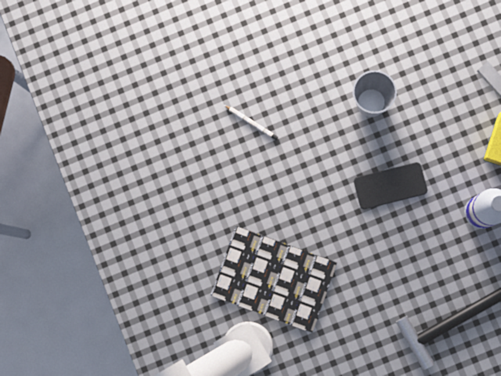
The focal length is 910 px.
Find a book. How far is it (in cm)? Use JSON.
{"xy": [274, 279], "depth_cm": 190.4}
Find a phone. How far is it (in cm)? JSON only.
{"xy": [390, 186], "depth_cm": 191.1}
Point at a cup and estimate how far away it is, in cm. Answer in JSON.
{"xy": [374, 92], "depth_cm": 194.0}
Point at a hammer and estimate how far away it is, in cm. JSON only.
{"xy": [442, 327], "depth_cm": 185.4}
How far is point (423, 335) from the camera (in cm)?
185.6
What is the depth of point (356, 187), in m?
1.915
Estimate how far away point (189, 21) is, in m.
1.989
